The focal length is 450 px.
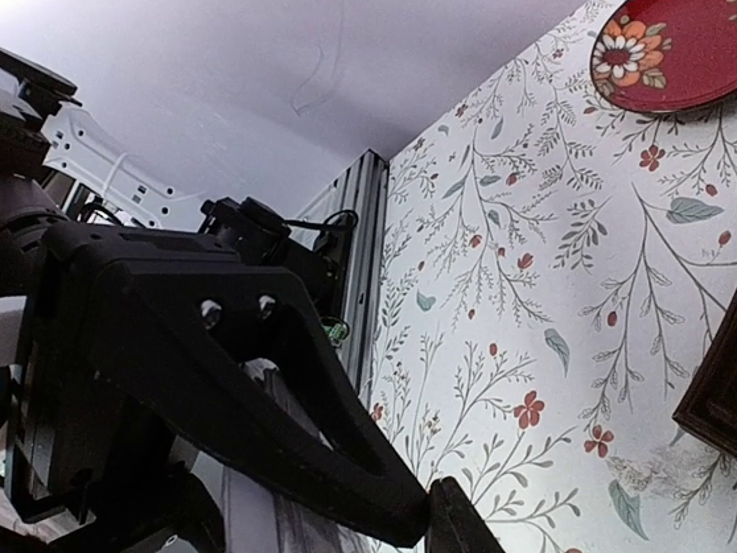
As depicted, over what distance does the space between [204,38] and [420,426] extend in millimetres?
501

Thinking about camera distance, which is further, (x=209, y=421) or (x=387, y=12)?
(x=387, y=12)

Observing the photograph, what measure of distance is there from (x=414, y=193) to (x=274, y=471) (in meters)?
0.381

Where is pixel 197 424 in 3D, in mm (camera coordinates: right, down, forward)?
(-31, 27, 76)

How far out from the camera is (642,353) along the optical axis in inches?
7.19

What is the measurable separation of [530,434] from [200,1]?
0.546 metres

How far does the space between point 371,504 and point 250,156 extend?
612mm

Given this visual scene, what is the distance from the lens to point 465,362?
0.275 m

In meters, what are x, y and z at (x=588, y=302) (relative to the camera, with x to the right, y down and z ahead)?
(0.118, 0.014, 0.222)

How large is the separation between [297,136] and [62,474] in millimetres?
556

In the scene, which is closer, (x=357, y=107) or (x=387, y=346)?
(x=387, y=346)

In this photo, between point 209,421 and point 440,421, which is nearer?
point 209,421

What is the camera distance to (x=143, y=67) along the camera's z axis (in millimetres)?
512

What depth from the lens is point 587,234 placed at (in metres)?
0.243

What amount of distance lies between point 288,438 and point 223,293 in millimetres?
37

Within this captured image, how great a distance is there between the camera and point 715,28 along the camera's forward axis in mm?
203

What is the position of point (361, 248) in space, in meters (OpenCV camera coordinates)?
(-0.007, -0.028, 0.460)

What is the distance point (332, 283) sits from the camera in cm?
45.5

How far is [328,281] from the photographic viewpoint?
45.4cm

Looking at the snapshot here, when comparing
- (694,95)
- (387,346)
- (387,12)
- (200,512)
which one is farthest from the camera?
(387,12)

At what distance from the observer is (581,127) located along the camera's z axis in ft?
0.935

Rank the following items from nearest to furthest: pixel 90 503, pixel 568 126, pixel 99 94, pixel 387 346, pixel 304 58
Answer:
pixel 90 503, pixel 568 126, pixel 387 346, pixel 304 58, pixel 99 94

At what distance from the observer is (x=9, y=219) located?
0.121 meters
